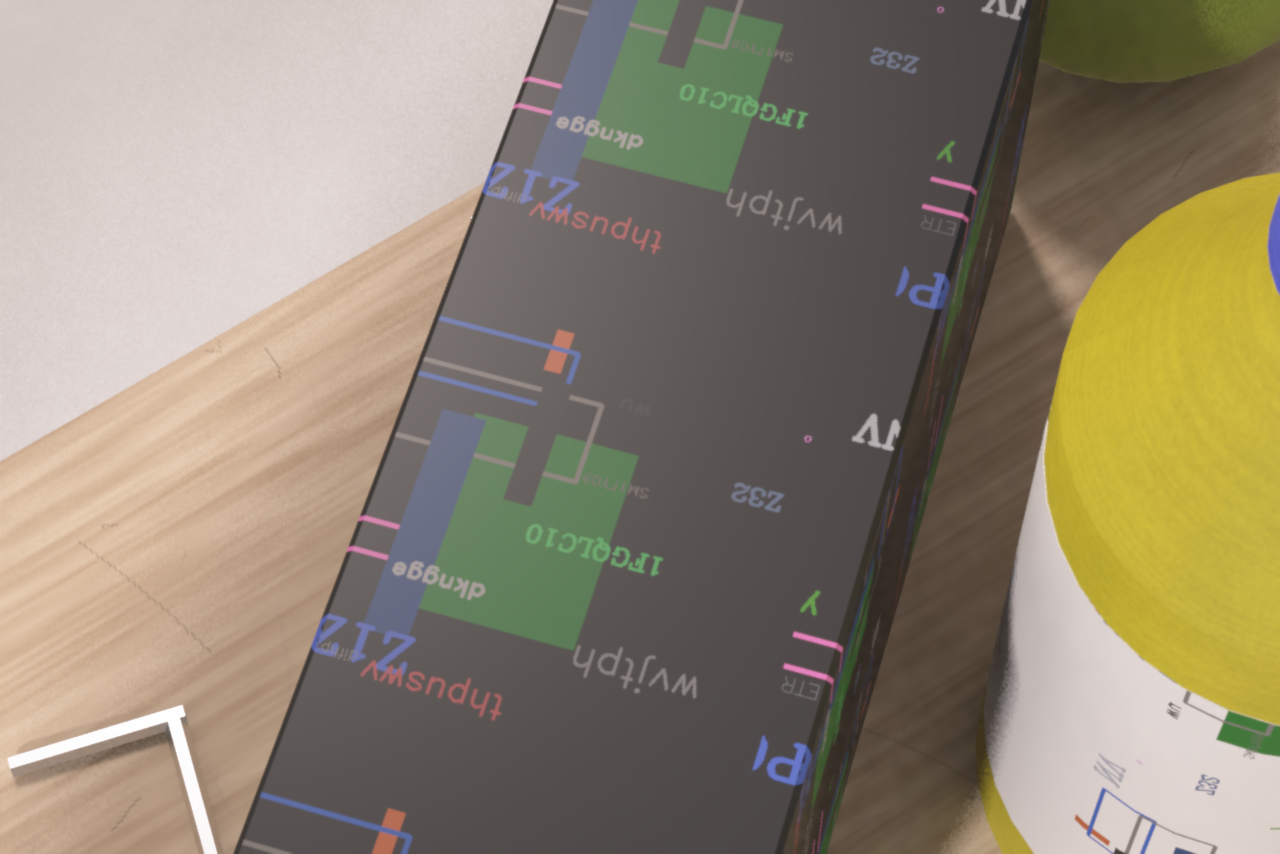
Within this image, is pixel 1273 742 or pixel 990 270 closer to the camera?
pixel 1273 742

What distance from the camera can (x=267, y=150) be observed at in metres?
0.515

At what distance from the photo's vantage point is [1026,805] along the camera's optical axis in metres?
0.435

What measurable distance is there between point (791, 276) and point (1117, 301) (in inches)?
1.82

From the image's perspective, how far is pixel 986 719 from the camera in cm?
44.9

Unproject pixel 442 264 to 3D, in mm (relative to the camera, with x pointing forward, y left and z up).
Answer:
(504, 32, 26)

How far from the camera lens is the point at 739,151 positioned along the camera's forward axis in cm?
39.9

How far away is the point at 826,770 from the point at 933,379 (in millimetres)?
53

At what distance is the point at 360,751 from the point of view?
363 mm

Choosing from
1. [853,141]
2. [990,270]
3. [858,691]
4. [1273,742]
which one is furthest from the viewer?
[990,270]

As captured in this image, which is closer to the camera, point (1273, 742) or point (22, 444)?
point (1273, 742)

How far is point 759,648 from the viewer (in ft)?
1.209

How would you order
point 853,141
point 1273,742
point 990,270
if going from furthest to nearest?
point 990,270 → point 853,141 → point 1273,742

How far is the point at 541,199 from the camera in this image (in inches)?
15.60

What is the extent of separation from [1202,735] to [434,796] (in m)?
0.092

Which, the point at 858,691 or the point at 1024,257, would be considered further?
the point at 1024,257

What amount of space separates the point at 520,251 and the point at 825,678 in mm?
68

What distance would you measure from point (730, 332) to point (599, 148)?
0.031 metres

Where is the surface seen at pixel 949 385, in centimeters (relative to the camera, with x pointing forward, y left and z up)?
(45.7, -4.5, 0.6)

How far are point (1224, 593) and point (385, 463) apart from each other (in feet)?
0.333

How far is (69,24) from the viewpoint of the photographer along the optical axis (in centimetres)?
52.7

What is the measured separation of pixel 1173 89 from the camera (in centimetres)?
51.8

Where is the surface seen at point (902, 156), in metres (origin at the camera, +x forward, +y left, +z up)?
(0.399, -0.033, 0.034)
